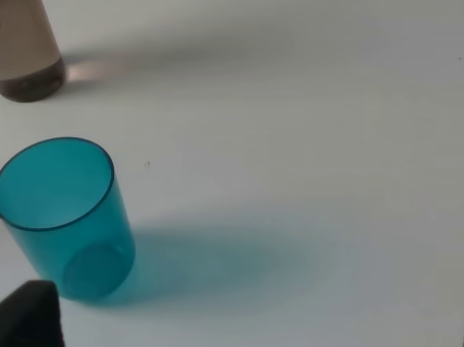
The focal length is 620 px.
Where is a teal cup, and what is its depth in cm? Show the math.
Location: (55, 194)
Edge pixels: (28, 147), (119, 283)
Span in the image = √((119 − 28)² + (283 − 147)²) = 164 px
Physical span ≈ 10.7 cm
Distance from the camera = focal length × physical span / span in the image = 620 × 10.7 / 164 = 40.5 cm
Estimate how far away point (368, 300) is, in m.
0.402
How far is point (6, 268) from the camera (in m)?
0.432
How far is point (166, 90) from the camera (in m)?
0.557
